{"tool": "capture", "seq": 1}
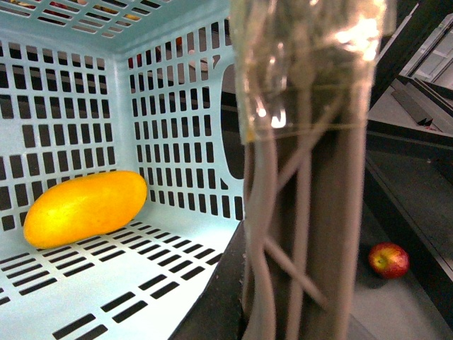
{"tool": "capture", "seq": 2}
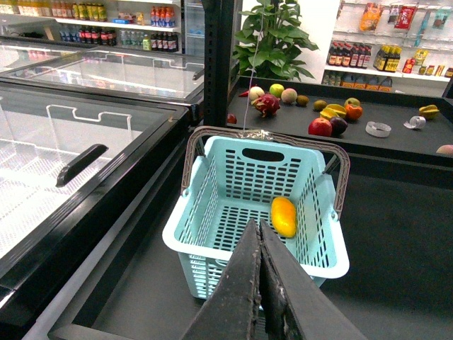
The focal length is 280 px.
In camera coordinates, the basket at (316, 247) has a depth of 52.0 centimeters.
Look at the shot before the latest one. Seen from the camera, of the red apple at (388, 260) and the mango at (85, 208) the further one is the red apple.
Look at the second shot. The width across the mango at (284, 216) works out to 6.3 centimeters.
